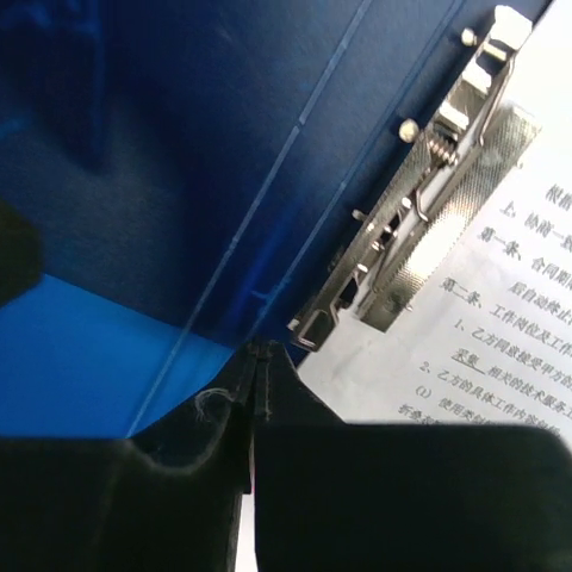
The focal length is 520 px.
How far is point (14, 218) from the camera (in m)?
0.090
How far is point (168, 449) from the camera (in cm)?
3.8
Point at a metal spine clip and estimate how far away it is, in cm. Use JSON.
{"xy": [440, 187], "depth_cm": 13.4}
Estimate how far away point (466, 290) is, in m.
0.151
